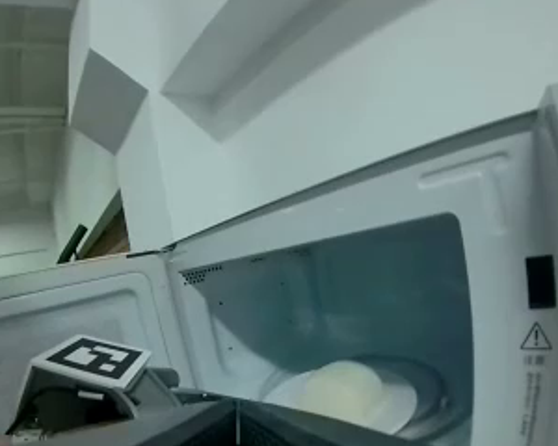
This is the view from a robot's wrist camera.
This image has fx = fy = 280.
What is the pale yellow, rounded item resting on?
It is resting on a white plate.
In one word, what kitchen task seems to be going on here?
microwaving
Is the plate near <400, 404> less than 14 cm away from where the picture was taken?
No.
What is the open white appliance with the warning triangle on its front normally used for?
heating food
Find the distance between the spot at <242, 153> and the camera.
Around 75.0 cm.
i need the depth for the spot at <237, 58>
Around 68.7 cm.
